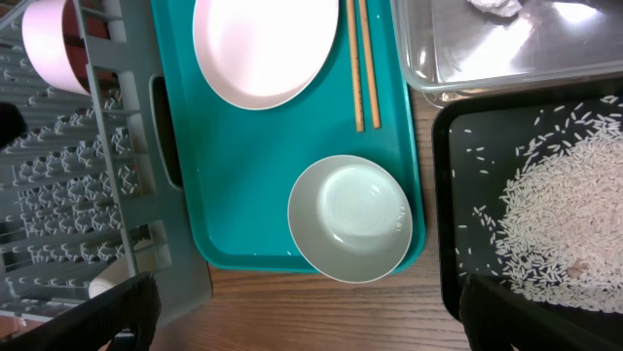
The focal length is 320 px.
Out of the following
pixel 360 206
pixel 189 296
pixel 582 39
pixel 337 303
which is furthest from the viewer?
pixel 189 296

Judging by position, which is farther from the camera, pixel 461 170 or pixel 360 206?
pixel 360 206

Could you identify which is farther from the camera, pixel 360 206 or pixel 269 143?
pixel 269 143

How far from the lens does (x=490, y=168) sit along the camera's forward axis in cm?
27.1

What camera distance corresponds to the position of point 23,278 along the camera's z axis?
2.017ft

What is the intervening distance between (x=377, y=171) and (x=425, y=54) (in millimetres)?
114

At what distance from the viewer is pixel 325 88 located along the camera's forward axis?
1.087 feet

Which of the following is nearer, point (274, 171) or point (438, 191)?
point (438, 191)

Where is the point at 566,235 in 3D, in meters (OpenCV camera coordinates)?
(0.206, 0.049, 0.250)

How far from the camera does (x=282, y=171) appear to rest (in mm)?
368

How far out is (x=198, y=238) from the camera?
42.8cm

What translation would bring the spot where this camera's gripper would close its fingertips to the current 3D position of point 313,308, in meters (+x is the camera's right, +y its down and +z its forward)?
(0.006, 0.125, 0.281)

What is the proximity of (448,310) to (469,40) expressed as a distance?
0.24 m

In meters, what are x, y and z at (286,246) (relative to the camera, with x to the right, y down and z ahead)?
(-0.027, 0.086, 0.379)

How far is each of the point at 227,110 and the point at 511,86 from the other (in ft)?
0.99

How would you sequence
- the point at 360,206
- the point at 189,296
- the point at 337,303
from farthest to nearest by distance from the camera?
the point at 189,296
the point at 337,303
the point at 360,206

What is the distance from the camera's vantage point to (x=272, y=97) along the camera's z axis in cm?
35.3

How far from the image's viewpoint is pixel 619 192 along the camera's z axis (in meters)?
0.23

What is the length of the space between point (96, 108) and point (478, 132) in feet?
1.29

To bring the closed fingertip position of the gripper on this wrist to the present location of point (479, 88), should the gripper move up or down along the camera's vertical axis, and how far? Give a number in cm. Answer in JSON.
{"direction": "up", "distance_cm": 10.2}

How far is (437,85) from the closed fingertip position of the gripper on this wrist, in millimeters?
165

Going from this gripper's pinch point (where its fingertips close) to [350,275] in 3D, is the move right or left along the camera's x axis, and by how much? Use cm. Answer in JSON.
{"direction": "right", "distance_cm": 4.1}

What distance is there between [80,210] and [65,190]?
0.05 m

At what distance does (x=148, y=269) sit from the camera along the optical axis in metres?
0.38

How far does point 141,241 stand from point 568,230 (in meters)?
0.43

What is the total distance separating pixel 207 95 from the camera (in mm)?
404

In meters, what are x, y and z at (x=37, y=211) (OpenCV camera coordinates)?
(-0.504, 0.069, 0.581)
